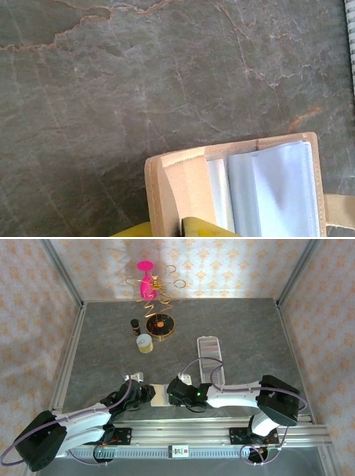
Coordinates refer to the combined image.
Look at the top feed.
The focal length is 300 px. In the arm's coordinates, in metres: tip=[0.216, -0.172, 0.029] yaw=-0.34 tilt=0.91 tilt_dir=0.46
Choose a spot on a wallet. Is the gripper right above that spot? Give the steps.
Wallet: pixel (265, 191)
Spot straight below the gripper: (174, 234)
Error right in the image ≈ 0.070 m
Error up in the image ≈ 0.009 m
Image right, in the arm's axes = (cos(yaw), sin(yaw)) = (cos(-0.34), sin(-0.34)) = (0.943, -0.333)
Image up, in the arm's axes = (-sin(yaw), cos(yaw)) = (0.333, 0.943)
Move = error right × image right + error up × image up = 0.070 × (0.943, -0.333) + 0.009 × (0.333, 0.943) = (0.069, -0.015) m
Target = tip + move = (0.216, -0.172) + (0.069, -0.015) = (0.285, -0.187) m
Length of the move = √(0.069² + (-0.015)²) = 0.071 m
Lined up (within 0.02 m)? 0.071 ≥ 0.02, so no
